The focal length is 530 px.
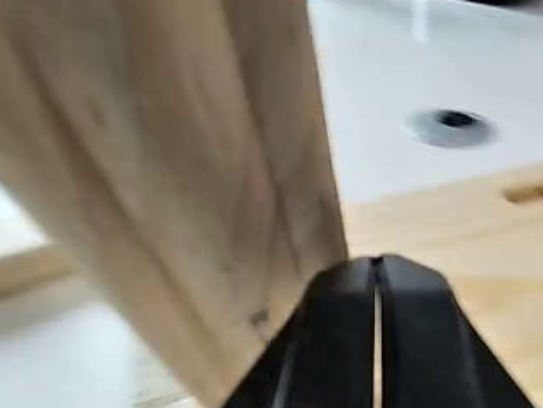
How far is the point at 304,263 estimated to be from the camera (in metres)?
0.111

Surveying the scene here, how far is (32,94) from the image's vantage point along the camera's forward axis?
0.084 metres

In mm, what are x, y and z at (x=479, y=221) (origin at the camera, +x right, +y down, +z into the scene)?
(88, 7, 213)

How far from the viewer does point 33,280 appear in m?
0.252

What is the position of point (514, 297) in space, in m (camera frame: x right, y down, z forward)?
(0.086, 0.033, 0.174)

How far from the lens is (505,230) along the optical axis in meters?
0.206

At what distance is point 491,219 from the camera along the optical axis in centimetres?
21.3

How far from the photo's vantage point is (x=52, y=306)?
23.8 centimetres

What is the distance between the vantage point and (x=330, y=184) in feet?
0.347

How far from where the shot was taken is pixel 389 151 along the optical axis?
335 millimetres

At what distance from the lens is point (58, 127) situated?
0.285ft

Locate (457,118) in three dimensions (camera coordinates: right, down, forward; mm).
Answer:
(130, -60, 360)
